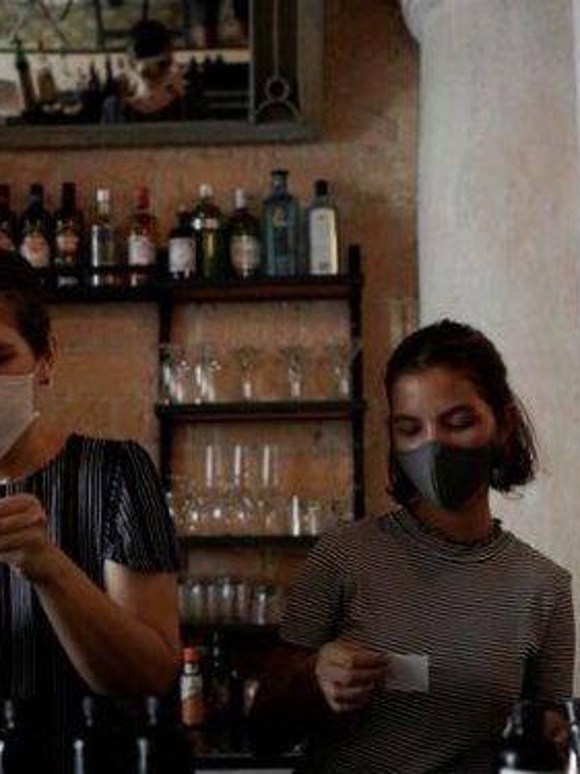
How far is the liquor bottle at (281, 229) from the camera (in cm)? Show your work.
Edge pixels: (281, 168), (281, 277)
Actual span: about 29.3 cm
Span in pixels = 277 - 168 = 109 px
Focal length: about 1240 px
Depth = focal length * actual span / span in pixels = 1240 * 29.3 / 109 = 333.3 cm
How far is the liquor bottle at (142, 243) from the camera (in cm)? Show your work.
Edge pixels: (143, 186), (143, 286)
Actual span: about 27.1 cm
Span in pixels = 286 - 186 = 100 px
Depth = focal length * actual span / span in pixels = 1240 * 27.1 / 100 = 336.0 cm
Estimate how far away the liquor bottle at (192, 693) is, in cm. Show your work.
Edge pixels: (190, 646), (193, 729)
Actual span: about 20.4 cm
Span in pixels = sqrt((193 - 190)^2 + (729 - 646)^2) = 83 px
Depth = focal length * actual span / span in pixels = 1240 * 20.4 / 83 = 304.8 cm
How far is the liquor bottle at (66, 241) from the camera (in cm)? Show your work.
Edge pixels: (68, 181), (68, 288)
Actual span: about 29.0 cm
Span in pixels = 288 - 181 = 107 px
Depth = focal length * actual span / span in pixels = 1240 * 29.0 / 107 = 336.1 cm
